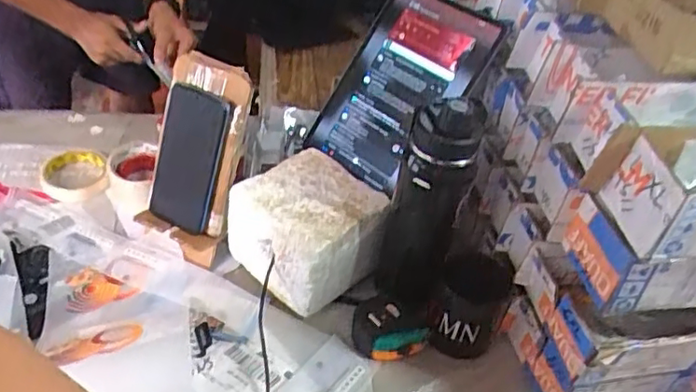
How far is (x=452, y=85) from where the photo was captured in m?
0.758

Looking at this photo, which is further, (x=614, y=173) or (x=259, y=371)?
(x=259, y=371)

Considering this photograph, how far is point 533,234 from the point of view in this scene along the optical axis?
680 mm

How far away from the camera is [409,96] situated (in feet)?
2.591

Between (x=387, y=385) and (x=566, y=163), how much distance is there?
1.008ft

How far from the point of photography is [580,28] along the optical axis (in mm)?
691

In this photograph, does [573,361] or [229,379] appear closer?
[573,361]

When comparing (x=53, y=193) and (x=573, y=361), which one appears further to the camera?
(x=53, y=193)

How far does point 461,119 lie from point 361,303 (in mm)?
289

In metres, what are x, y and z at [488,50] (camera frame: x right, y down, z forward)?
(0.171, -0.176, 0.757)

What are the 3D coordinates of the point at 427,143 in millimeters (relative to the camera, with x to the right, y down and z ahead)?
(79, -52, 620)

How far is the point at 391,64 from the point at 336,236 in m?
0.239

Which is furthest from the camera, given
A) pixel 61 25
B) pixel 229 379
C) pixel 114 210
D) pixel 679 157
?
pixel 61 25

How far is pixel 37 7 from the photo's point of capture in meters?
1.149

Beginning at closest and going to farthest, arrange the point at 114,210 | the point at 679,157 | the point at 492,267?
1. the point at 679,157
2. the point at 492,267
3. the point at 114,210

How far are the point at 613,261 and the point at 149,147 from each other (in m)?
0.631

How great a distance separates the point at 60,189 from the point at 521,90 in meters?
0.642

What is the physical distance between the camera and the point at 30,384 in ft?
1.169

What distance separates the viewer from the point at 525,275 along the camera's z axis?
0.689 metres

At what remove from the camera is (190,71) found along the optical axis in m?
0.745

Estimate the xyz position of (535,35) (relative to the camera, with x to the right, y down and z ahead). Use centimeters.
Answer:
(21.2, -18.2, 70.3)

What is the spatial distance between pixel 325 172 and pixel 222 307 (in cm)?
20.3

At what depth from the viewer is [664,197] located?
490 mm
